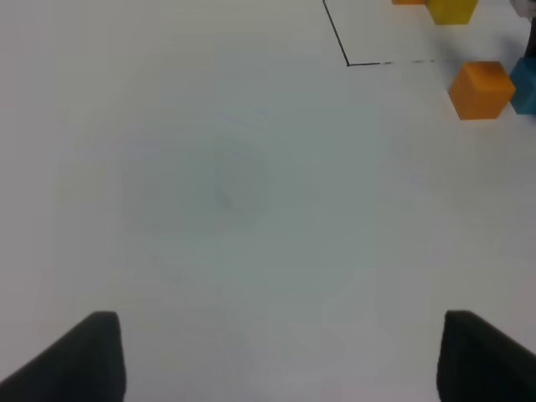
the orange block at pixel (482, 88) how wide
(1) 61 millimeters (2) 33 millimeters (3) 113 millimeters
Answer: (1) 61 millimeters
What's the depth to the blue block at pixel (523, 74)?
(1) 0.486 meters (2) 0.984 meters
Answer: (1) 0.486 meters
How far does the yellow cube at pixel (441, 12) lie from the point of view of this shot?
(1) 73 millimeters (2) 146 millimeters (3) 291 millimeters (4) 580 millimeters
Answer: (4) 580 millimeters
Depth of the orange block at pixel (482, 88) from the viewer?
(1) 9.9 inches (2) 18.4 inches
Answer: (2) 18.4 inches
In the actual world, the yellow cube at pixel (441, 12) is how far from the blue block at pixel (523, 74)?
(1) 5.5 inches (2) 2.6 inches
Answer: (1) 5.5 inches
